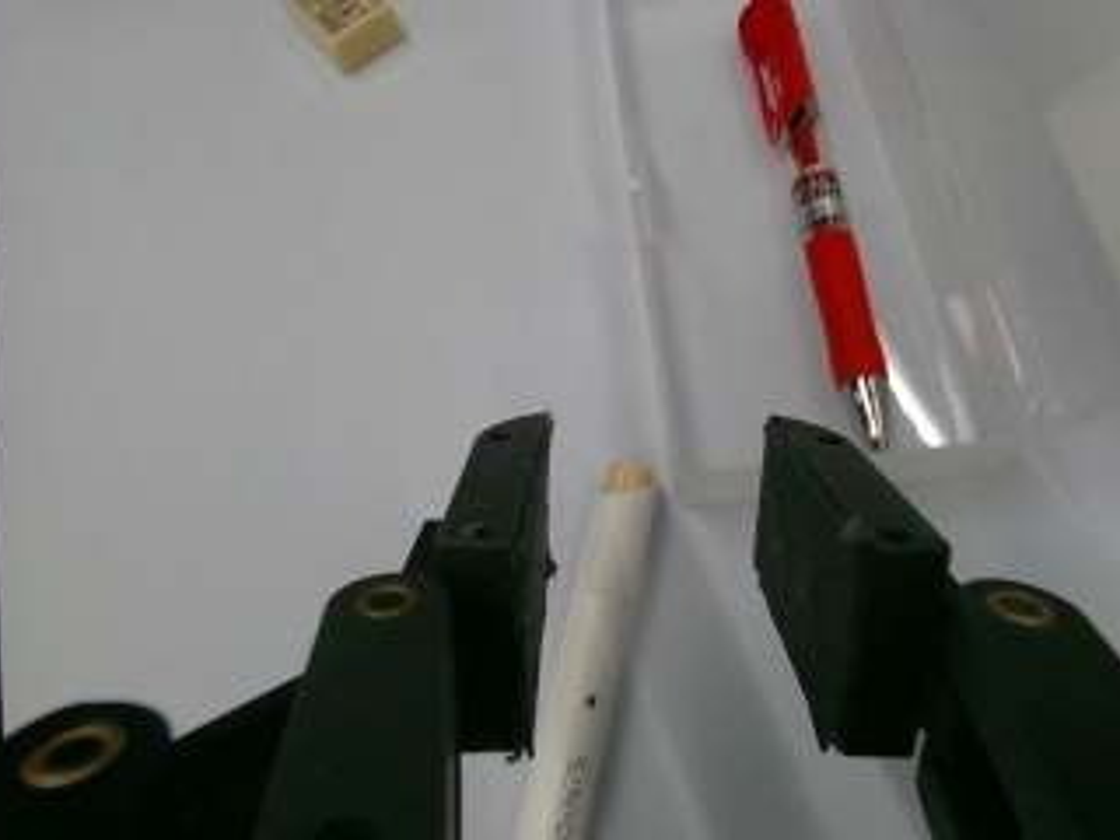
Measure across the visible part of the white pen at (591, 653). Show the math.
True span ≈ 1.1 cm
Opposite edges: (561, 647), (619, 659)
Apparent span = sqrt((619 - 561)^2 + (659 - 647)^2) = 59 px
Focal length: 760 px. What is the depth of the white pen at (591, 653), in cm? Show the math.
Distance from the camera = focal length * true span / apparent span = 760 * 1.1 / 59 = 14.2 cm
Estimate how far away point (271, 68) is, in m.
0.241
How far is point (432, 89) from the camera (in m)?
0.229
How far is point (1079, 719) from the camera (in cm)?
5.5
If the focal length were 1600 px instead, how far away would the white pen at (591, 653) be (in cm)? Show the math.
Distance from the camera = focal length * true span / apparent span = 1600 * 1.1 / 59 = 29.8 cm
